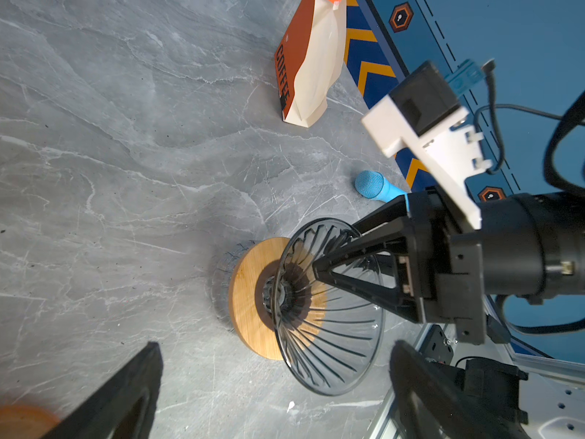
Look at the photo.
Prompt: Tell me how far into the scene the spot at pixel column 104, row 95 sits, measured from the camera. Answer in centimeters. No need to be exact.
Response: 27

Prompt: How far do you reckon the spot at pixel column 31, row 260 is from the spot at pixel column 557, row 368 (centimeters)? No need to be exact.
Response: 97

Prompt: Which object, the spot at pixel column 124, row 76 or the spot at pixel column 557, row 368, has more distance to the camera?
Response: spot at pixel column 557, row 368

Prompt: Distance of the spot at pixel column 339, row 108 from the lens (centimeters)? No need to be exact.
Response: 50

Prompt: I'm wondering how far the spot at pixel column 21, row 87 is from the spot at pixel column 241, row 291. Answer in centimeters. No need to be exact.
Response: 30

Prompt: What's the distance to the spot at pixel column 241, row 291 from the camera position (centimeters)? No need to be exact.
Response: 21

